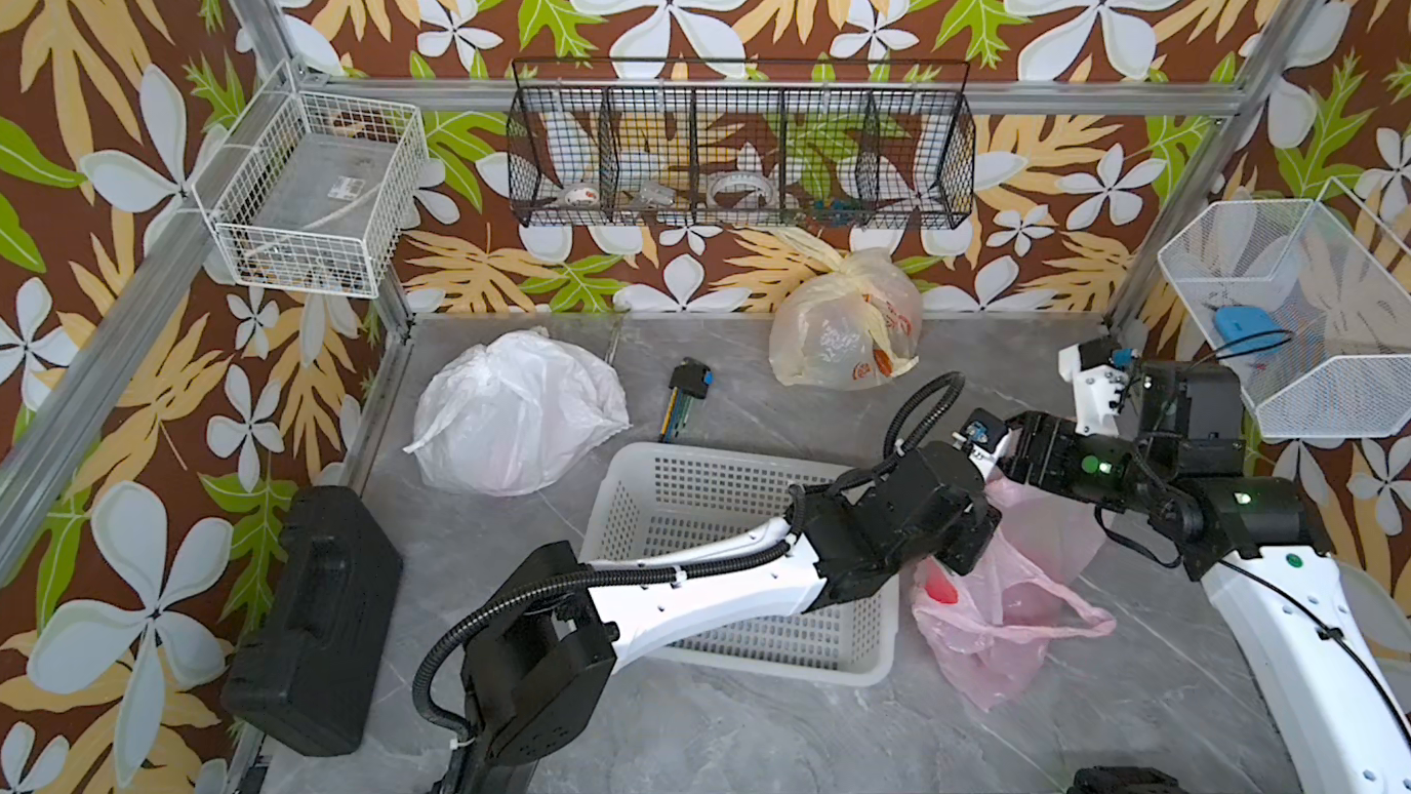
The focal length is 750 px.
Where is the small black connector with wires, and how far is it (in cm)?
(689, 383), 112.4 cm
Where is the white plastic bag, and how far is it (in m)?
(554, 406), 0.966 m
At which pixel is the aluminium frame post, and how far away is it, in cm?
(1201, 190), 104.8 cm
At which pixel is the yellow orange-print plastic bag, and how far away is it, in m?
(853, 326), 1.068 m
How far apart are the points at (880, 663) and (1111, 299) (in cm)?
80.1
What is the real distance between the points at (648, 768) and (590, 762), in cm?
6.4
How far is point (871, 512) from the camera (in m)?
0.616
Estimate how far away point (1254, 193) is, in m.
0.962
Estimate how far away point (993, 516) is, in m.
0.682
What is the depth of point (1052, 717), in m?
0.844
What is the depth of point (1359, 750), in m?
0.414
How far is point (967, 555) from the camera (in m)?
0.694
